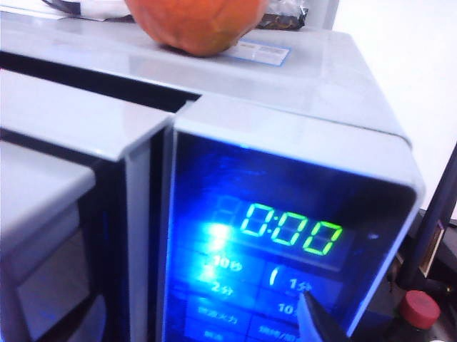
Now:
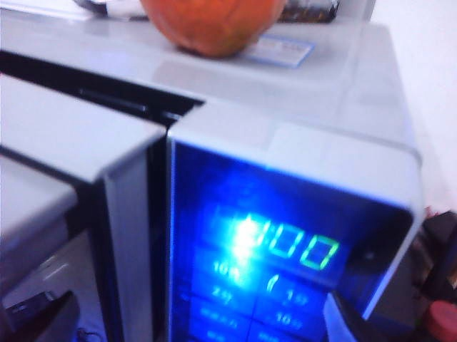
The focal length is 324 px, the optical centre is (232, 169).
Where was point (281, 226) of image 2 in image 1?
[285, 213]
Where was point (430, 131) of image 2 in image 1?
hidden
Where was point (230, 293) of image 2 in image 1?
[231, 288]
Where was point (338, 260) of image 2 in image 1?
[343, 244]
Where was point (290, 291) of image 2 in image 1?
[293, 279]
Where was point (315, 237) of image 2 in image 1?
[319, 223]
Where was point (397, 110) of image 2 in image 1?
[379, 103]
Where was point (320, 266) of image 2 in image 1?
[323, 252]
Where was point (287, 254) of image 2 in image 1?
[290, 242]
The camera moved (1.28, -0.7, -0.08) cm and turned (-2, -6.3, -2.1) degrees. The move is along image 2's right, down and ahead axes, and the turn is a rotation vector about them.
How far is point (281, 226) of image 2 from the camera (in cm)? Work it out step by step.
In image 1: (285, 213)
Lens distortion: small
Without the rotation = (285, 213) rotated by (2, 6.3, 2.1) degrees = (321, 205)
Disparity in x = 321 − 281 = 40 px
Pixels from centre = 321 − 232 = 89 px
Depth = (focal length × move right − pixels from centre × move ahead) / disparity = (324 × 1.28 − 89 × (-0.08)) / 40 = (414.72 − (-7.12)) / 40 = 421.84 / 40 = 10.5 cm
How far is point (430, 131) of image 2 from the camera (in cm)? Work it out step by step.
In image 1: hidden, so can't triangulate
Depth by eye ≈ 46.9 cm
